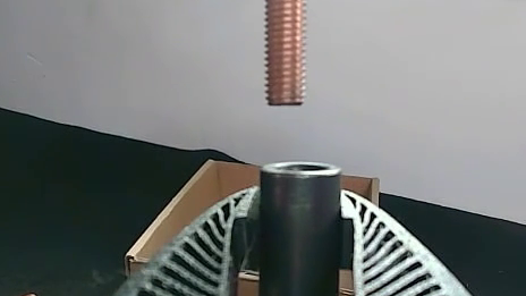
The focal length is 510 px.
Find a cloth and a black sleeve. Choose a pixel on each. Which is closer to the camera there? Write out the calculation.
Cloth: pixel (57, 216), depth ~ 47.7 cm
Black sleeve: pixel (298, 243), depth ~ 12.3 cm
Comparison: 12.3 < 47.7
Answer: black sleeve
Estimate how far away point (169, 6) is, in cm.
55.8
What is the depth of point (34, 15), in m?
0.636
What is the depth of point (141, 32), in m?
0.582
